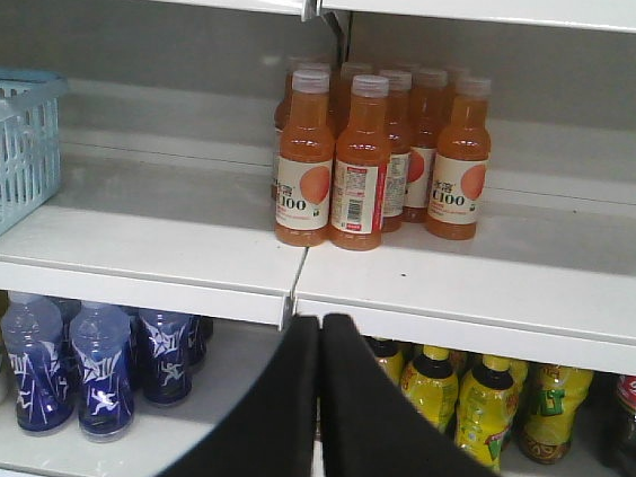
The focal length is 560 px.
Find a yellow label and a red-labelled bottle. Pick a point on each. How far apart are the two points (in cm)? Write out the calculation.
Yellow label: pixel (434, 396), depth ≈ 65.9 cm
Red-labelled bottle: pixel (306, 142), depth ≈ 61.3 cm
Gap across the image ≈ 32.9 cm
Depth gap = 65.9 - 61.3 = 4.6 cm
Distance = √(gap across the image² + depth gap²) = √(32.9² + 4.6²) = 33.2 cm
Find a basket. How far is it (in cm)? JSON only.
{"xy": [8, 115], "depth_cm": 57.1}
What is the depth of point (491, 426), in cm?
65.2
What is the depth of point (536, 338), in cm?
53.1
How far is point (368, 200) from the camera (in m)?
0.63
